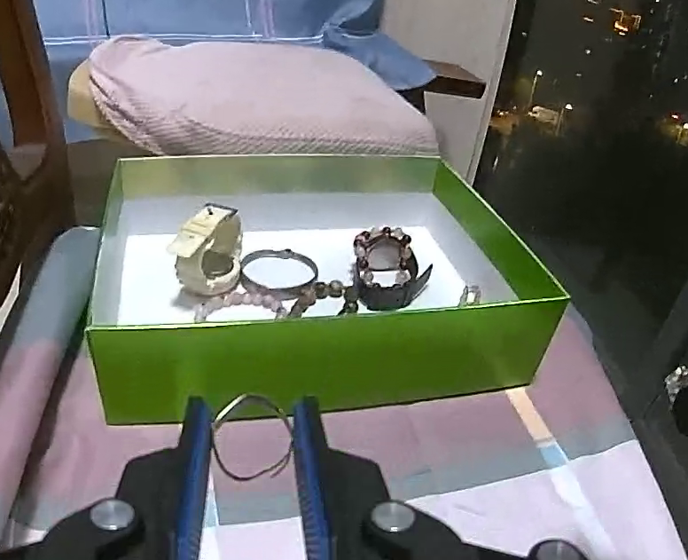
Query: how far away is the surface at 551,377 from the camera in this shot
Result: 36.2cm or so.
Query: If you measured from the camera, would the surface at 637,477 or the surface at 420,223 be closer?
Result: The closer one is the surface at 637,477.
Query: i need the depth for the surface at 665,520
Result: Roughly 27.1cm from the viewpoint.
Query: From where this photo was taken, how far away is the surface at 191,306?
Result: It's about 36.9cm away.
